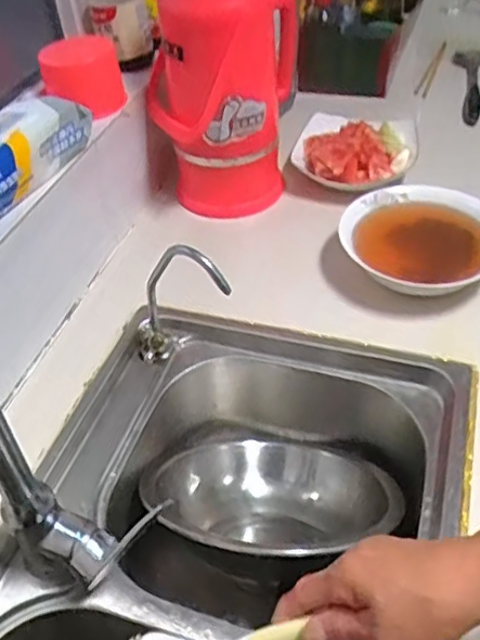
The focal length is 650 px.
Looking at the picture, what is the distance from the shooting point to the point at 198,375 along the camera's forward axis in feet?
2.573

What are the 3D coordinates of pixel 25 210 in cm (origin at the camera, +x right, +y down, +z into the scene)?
(-24.1, -12.2, 71.5)

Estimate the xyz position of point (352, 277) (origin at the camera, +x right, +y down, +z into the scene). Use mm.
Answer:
(137, -53, 795)

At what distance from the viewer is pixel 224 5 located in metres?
0.775

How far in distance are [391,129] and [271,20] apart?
10.25 inches

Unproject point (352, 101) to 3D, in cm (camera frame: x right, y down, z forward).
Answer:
(20.2, -39.2, 115.2)

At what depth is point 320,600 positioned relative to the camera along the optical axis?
1.399 feet

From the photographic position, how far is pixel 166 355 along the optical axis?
0.778m

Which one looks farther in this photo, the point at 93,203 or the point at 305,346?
the point at 93,203

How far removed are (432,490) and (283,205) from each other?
0.497 meters

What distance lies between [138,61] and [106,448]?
0.569 meters

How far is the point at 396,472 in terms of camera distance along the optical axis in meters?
0.749

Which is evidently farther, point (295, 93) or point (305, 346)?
point (295, 93)

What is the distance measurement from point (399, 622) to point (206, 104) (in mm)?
648

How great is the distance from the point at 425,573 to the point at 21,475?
300mm

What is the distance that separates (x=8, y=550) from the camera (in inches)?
23.35

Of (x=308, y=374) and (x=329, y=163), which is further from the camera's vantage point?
(x=329, y=163)

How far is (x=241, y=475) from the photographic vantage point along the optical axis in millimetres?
777

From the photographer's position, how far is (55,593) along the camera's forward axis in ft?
1.897

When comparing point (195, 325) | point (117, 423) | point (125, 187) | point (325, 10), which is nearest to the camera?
point (117, 423)

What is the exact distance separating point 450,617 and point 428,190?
1.933ft

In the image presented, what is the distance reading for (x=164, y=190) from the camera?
983 mm

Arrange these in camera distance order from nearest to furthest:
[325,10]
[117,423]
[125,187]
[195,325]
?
[117,423] → [195,325] → [125,187] → [325,10]
